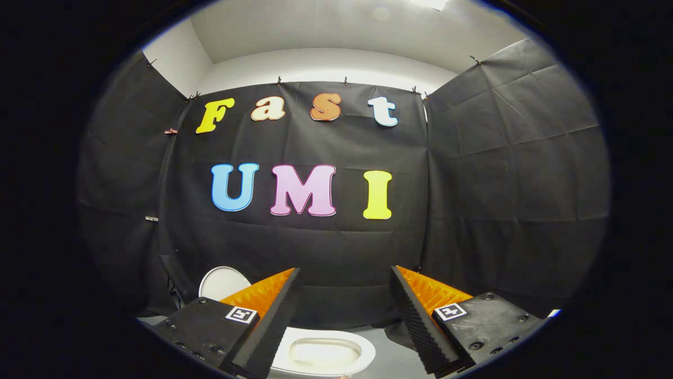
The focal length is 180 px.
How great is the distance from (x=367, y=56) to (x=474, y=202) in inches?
90.11

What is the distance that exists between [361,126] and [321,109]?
0.969 feet

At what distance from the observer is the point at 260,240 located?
93.1 cm

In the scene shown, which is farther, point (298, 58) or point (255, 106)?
point (298, 58)

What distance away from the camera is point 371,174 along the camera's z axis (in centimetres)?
104.1

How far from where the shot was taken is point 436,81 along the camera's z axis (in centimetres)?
180.5

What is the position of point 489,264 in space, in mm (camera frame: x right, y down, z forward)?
(764, 444, 582)

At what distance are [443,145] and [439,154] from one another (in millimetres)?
78

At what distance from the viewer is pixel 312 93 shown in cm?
108.6

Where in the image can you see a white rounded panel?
(224, 281)

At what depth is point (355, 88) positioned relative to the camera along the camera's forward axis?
3.749 ft

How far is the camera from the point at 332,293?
0.904 metres

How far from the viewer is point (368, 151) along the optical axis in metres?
1.063

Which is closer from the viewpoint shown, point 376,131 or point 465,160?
point 465,160

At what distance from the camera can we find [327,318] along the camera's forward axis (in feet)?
2.848

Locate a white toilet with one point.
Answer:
(325,351)

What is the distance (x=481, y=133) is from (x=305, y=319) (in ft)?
5.444

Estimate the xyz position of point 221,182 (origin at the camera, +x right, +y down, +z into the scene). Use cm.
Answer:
(-70.3, -4.5, 94.2)

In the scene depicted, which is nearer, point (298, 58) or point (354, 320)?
point (354, 320)
